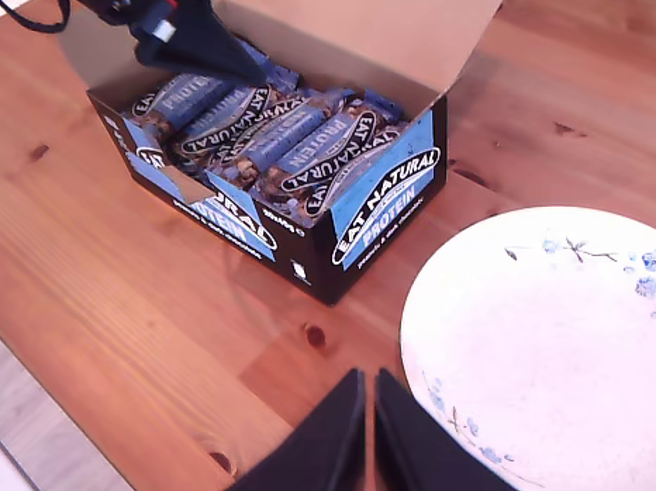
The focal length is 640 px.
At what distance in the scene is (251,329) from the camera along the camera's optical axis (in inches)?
17.38

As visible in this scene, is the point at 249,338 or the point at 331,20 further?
the point at 331,20

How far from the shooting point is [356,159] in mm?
437

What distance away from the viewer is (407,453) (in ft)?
0.304

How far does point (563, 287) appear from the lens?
1.348ft

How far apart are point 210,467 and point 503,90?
0.391 meters

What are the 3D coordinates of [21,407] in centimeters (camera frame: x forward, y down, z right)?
(43.2, 10.7, -20.2)

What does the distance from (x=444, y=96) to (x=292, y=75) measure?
0.173 m

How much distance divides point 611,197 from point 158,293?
34.2 cm

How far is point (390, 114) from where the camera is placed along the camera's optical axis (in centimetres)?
47.1

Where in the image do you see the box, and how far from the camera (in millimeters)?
[377, 189], 408 millimeters

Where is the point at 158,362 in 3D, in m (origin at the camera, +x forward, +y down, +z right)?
(0.437, 0.079, -0.115)

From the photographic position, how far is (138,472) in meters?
0.390

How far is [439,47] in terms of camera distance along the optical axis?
0.434 meters

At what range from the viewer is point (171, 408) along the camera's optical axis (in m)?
0.414

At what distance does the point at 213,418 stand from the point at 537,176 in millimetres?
297

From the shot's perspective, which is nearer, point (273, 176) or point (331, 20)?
point (273, 176)

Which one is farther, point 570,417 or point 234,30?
point 234,30
